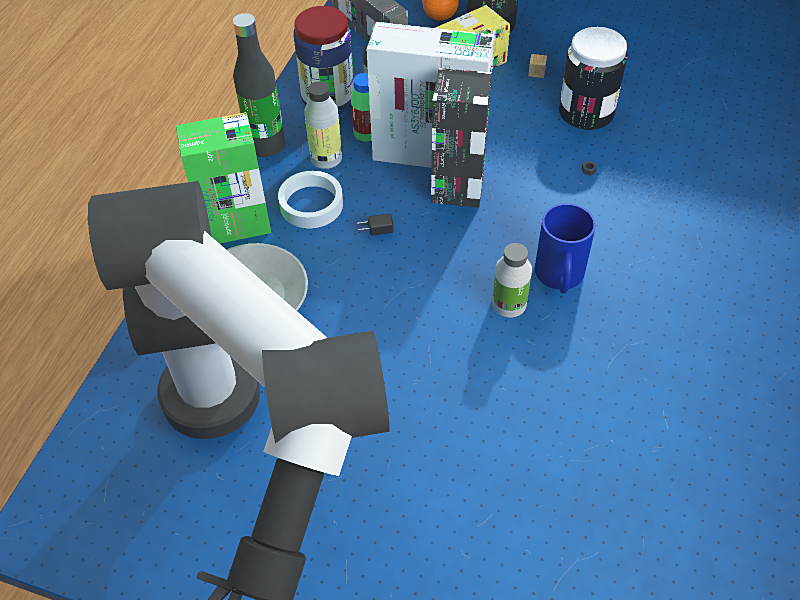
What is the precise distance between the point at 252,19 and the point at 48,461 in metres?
0.641

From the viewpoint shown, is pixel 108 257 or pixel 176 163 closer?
pixel 108 257

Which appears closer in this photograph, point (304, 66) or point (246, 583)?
point (246, 583)

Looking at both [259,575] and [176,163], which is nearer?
[259,575]

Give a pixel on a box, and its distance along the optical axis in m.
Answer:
(413, 84), 1.281 m

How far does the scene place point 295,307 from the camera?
1220 millimetres

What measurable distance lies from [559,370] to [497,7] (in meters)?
0.690

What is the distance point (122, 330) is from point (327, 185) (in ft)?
1.208

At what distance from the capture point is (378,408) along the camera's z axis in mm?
799

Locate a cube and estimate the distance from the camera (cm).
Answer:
(537, 65), 151.0 cm

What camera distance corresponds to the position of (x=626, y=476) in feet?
3.570

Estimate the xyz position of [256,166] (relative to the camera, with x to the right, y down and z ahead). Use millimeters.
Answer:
(-192, -178, 1221)

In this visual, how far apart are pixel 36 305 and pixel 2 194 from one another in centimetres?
41.9

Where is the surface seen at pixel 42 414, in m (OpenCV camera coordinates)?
(-0.804, 0.257, 2.057)

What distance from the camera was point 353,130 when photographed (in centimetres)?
144.5

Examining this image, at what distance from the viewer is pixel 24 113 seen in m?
2.669

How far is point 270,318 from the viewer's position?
32.65 inches

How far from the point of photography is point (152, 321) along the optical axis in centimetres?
96.3

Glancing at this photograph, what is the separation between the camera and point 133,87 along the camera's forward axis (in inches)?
107.50
